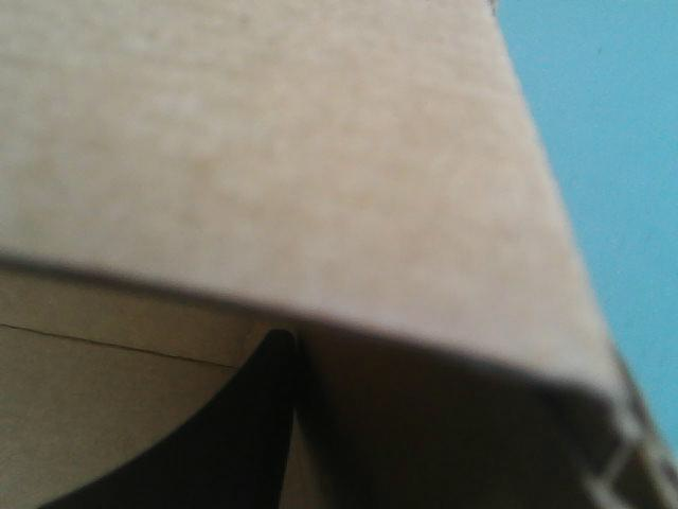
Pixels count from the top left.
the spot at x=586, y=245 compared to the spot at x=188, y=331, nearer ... spot at x=188, y=331
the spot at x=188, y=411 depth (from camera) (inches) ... 8.3
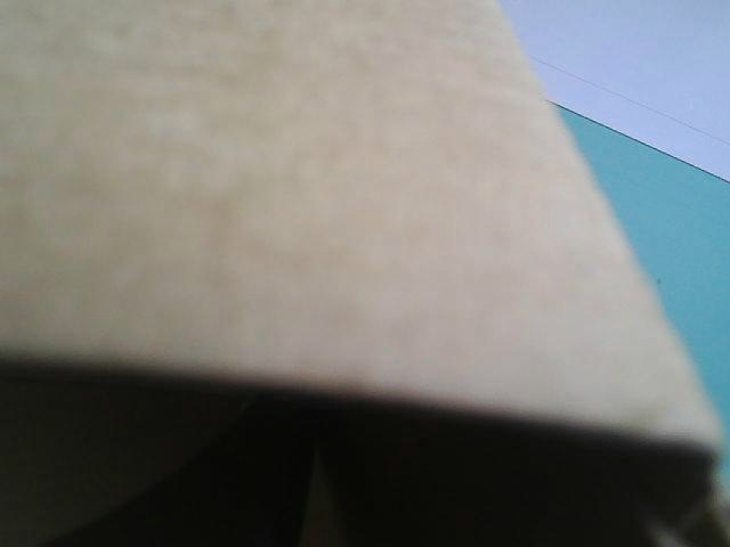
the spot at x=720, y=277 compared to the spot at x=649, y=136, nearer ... spot at x=720, y=277
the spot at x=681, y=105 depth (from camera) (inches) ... 19.0
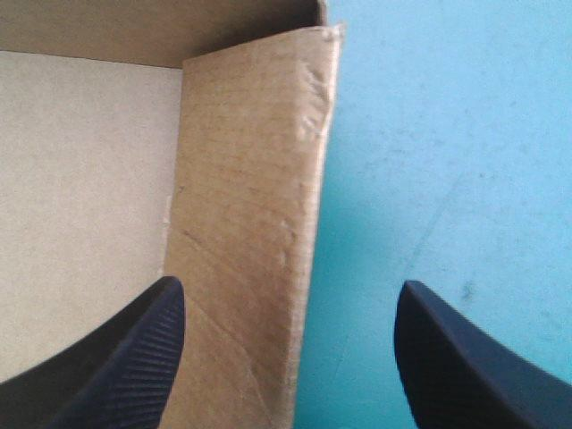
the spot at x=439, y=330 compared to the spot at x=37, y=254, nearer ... spot at x=439, y=330
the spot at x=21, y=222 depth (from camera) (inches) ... 9.2
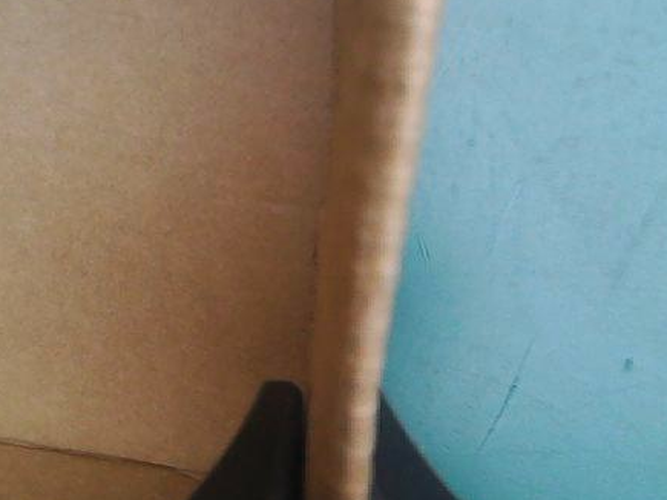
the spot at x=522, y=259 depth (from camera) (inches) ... 9.6
